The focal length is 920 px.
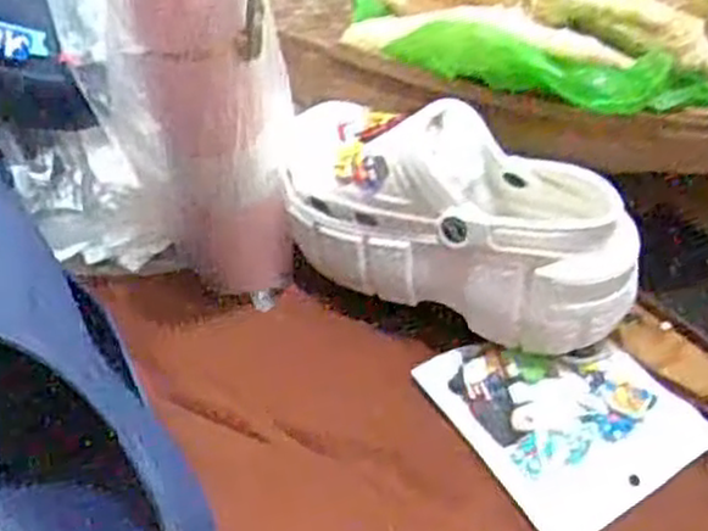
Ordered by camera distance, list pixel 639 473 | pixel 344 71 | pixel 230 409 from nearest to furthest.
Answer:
1. pixel 639 473
2. pixel 230 409
3. pixel 344 71

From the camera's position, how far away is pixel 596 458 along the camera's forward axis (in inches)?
19.90

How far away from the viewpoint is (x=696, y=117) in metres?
0.600

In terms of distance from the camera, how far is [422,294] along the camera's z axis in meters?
0.571

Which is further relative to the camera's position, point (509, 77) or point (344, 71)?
point (344, 71)

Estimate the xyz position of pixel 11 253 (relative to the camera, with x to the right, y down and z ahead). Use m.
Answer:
(-0.164, -0.005, 0.447)

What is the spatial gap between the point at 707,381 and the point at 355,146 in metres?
0.254

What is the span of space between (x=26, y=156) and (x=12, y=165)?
10 mm

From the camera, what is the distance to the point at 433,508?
20.05 inches

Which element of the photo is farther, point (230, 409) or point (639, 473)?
point (230, 409)

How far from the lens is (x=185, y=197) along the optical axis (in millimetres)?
572

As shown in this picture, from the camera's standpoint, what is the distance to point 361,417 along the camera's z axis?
0.552 meters

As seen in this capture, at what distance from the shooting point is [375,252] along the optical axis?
56.6 cm

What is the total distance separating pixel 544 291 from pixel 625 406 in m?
0.086

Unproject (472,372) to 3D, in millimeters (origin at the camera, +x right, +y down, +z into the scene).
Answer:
(71, 64, 550)

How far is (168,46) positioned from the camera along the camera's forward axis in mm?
492

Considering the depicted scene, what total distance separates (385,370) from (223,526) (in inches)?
5.41

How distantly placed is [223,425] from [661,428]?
0.831 ft

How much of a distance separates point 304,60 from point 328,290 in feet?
0.516

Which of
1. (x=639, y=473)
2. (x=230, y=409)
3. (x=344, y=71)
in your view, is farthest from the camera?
(x=344, y=71)

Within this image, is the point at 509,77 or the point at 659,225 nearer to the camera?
the point at 509,77

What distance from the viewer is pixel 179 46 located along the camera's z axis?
0.492 meters

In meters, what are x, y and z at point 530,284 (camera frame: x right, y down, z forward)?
(0.098, 0.010, 0.504)
